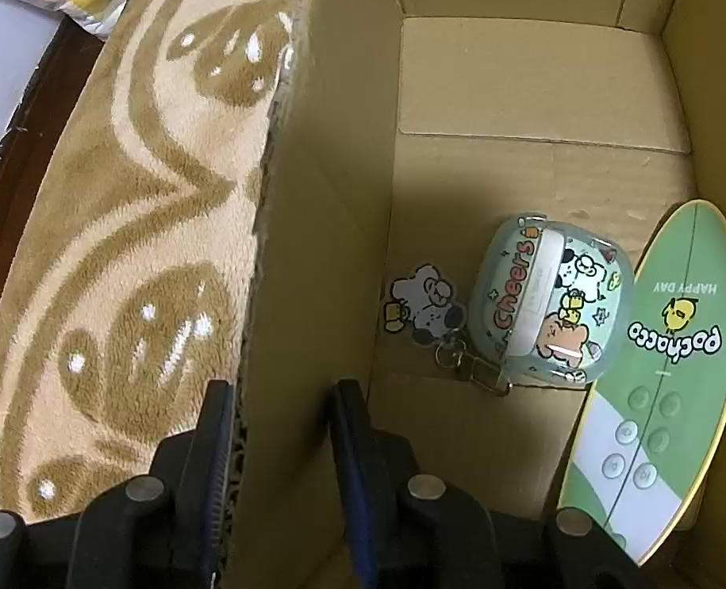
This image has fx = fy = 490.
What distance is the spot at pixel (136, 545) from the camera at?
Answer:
around 6.2 cm
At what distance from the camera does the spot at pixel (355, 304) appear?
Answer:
around 14.7 cm
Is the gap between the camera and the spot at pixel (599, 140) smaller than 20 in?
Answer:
yes
